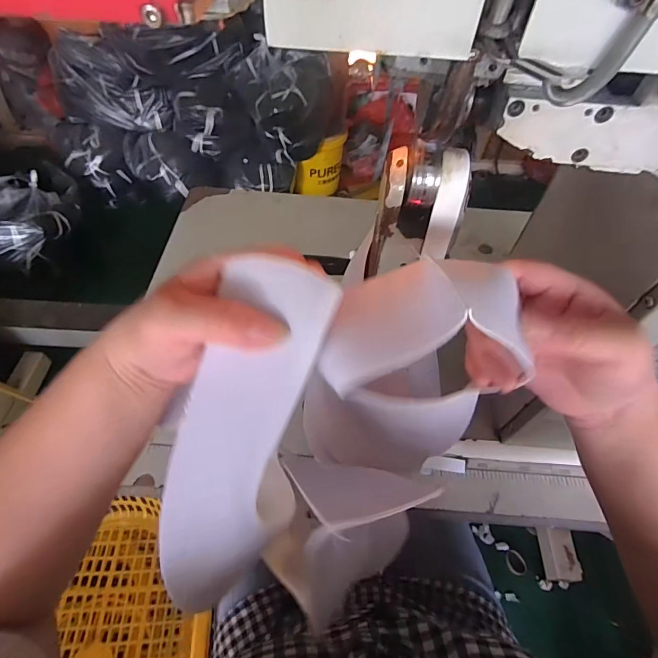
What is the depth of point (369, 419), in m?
0.170
